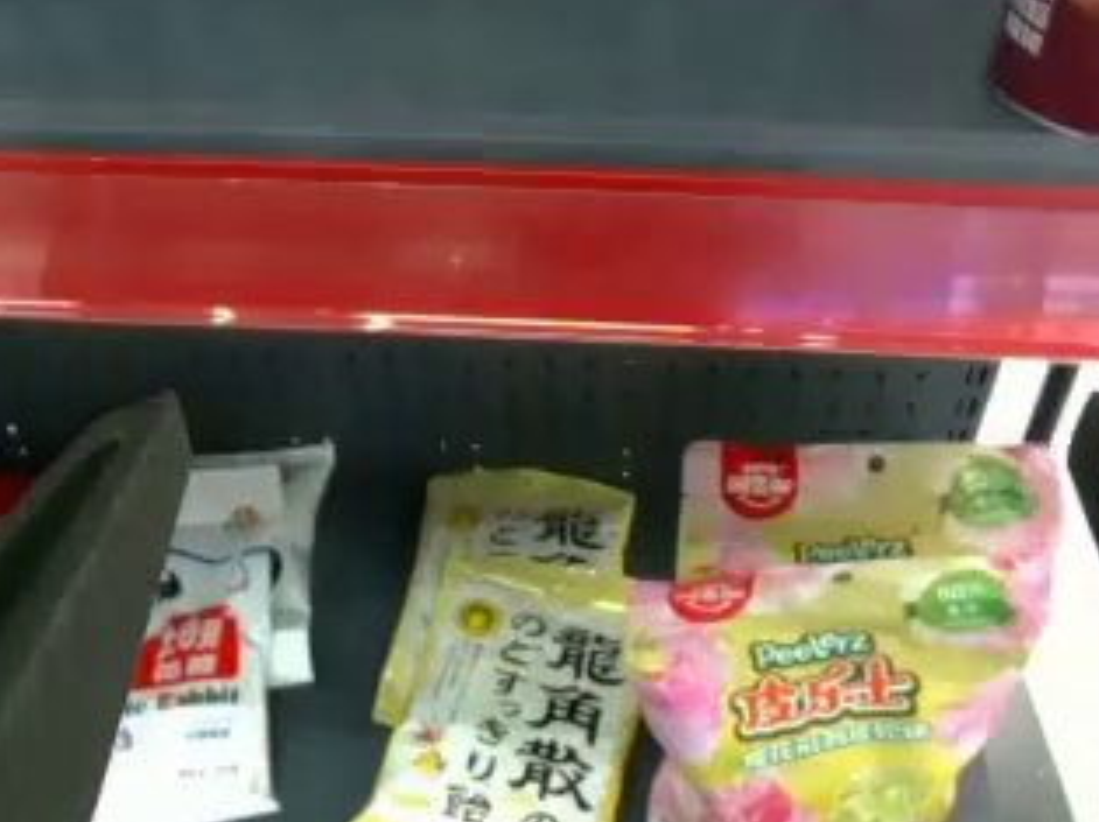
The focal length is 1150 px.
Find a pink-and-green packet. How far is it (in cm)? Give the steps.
Pixel: (852, 666)
Endpoints: (660, 742), (998, 720)
Apparent size = √((998 − 660)² + (742 − 720)²) = 339 px
Physical size ≈ 15.5 cm
Distance from the camera = focal length × physical size / apparent size = 1150 × 15.5 / 339 = 52.6 cm
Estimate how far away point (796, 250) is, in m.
0.272
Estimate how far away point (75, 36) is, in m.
0.320
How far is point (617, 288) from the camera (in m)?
0.278
